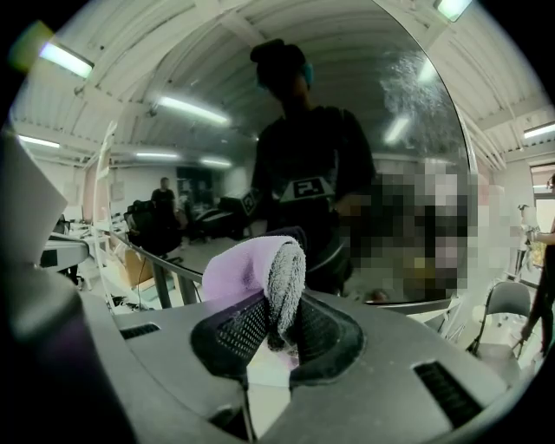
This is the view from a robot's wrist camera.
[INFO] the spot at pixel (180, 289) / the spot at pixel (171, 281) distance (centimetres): 61
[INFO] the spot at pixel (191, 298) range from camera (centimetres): 36
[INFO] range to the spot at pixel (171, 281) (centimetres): 73
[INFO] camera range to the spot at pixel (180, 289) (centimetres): 36
